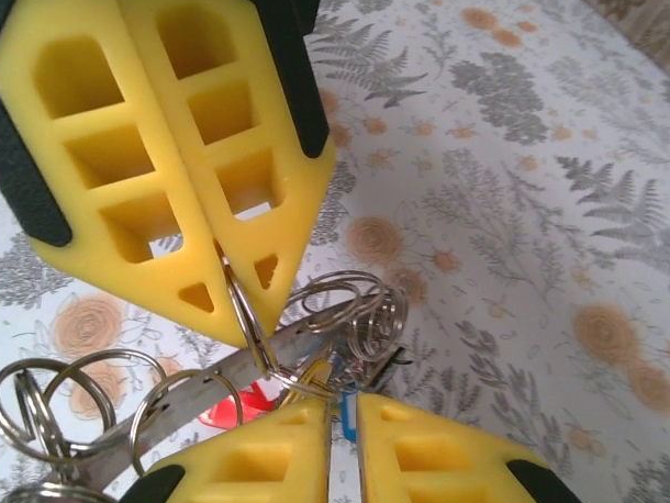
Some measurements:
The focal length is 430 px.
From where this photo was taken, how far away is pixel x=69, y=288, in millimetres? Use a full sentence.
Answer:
Measured from the camera, pixel x=69, y=288 is 274 millimetres away.
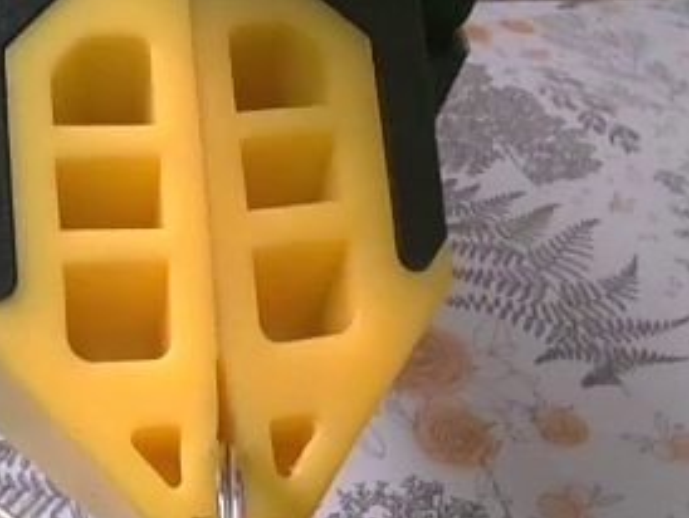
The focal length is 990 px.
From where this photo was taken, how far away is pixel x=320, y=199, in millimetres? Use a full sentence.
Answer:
Measured from the camera, pixel x=320, y=199 is 110 millimetres away.
